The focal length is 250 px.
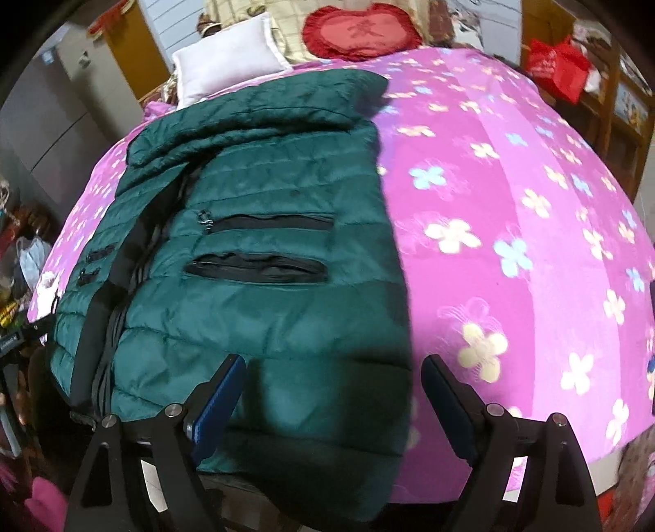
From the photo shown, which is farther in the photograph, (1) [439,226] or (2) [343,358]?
(1) [439,226]

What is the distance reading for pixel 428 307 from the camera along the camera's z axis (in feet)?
0.52

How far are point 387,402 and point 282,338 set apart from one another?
6.1cm

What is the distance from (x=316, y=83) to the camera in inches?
10.22

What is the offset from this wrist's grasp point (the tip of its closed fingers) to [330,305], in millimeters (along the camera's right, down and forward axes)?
(-1, -28, 1)

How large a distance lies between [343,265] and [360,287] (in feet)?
0.06

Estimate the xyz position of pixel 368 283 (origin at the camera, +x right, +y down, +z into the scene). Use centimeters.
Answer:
(2.1, -0.4, 13.8)

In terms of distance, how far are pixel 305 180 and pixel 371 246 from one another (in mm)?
96

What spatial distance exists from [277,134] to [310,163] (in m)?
0.09

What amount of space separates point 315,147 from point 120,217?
0.29 metres

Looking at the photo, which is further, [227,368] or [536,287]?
[536,287]

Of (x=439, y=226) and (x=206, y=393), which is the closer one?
(x=206, y=393)

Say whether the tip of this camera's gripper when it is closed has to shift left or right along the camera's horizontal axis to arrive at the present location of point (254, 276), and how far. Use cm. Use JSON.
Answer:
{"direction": "left", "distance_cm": 4.8}

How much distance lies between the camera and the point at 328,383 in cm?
11.0

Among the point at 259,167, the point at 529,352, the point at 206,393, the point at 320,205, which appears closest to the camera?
the point at 206,393

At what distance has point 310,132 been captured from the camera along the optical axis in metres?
0.25

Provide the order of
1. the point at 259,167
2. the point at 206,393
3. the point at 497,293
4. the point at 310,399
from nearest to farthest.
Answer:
1. the point at 206,393
2. the point at 310,399
3. the point at 497,293
4. the point at 259,167

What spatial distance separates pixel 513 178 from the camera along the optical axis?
0.20m

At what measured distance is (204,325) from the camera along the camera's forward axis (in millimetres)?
135

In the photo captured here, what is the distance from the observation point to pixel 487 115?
27.6cm

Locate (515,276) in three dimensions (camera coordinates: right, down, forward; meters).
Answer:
(0.142, -0.011, 0.155)

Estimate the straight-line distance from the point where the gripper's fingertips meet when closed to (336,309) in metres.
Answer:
0.03

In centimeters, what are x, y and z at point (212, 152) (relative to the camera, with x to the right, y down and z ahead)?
(-15.6, -18.3, 27.2)

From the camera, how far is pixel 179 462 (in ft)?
0.15

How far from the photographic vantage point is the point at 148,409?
0.12m

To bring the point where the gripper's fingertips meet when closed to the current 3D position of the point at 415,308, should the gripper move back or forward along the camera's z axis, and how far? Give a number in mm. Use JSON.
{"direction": "forward", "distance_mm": 31}

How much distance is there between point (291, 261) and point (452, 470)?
0.16m
